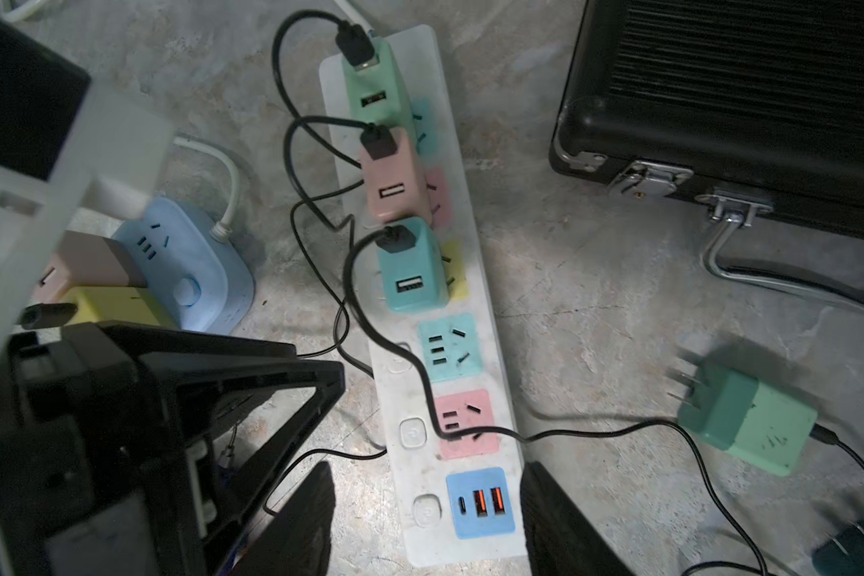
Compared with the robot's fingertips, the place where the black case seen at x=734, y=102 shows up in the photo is higher.
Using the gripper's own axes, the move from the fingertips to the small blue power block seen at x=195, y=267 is 15.4cm left, 0.2cm up and 14.4cm forward.
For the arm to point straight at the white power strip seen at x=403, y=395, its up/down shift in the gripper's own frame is 5.1cm down.
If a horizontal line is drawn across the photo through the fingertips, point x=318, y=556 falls below it.
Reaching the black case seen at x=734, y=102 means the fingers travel 14.0cm right, 9.3cm up and 10.9cm forward.
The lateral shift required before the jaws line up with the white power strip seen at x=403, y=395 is 1.2cm left.
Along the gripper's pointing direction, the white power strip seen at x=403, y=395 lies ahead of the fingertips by 8.9cm.
